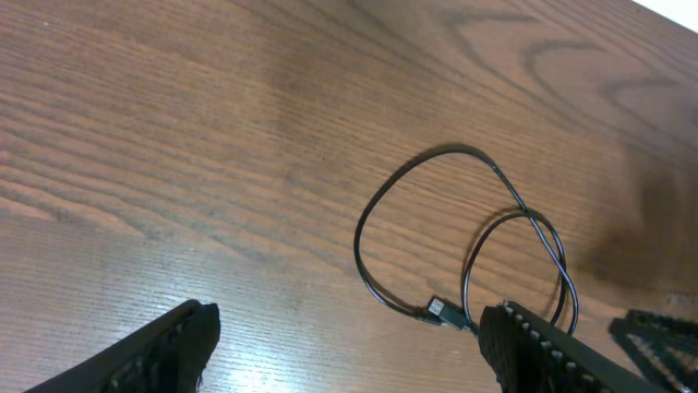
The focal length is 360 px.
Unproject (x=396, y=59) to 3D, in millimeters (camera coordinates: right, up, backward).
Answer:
(40, 124, -318)

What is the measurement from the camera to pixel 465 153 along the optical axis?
338 millimetres

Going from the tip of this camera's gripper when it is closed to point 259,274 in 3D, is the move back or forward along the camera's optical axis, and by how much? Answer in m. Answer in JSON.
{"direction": "forward", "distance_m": 0.198}

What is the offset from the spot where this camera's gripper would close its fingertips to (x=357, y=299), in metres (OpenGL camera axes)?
(0.006, -0.058, -0.220)

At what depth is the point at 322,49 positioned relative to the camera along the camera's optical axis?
30.1 cm

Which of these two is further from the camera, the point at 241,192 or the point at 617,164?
the point at 617,164

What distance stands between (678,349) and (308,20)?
1.301ft

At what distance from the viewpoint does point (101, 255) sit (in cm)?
26.5

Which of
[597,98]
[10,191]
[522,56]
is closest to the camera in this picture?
[10,191]

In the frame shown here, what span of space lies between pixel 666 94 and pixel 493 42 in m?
0.232

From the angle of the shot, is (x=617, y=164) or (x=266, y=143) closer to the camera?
(x=266, y=143)

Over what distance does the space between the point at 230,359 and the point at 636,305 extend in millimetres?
436

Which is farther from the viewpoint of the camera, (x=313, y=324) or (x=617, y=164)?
(x=617, y=164)

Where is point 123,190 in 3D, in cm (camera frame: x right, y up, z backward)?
(-17.3, 0.5, -26.7)

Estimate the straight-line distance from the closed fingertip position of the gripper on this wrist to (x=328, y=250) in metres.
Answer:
0.214

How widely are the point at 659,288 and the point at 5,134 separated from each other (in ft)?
2.093

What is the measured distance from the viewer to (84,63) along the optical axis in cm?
25.8

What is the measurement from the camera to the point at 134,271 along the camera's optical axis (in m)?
0.270

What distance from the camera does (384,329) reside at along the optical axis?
0.323 m

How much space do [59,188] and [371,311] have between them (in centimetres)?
26.4

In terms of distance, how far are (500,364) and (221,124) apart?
0.850ft

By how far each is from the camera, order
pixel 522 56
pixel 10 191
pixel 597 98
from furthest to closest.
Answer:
pixel 597 98 > pixel 522 56 > pixel 10 191

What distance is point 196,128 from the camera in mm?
278

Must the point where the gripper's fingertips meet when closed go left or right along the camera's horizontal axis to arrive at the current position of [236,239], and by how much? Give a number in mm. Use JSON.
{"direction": "left", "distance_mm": 93}

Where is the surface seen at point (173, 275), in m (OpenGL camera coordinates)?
(-0.140, -0.062, -0.278)

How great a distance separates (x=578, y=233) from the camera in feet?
1.229

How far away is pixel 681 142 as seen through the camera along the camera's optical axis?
16.08 inches
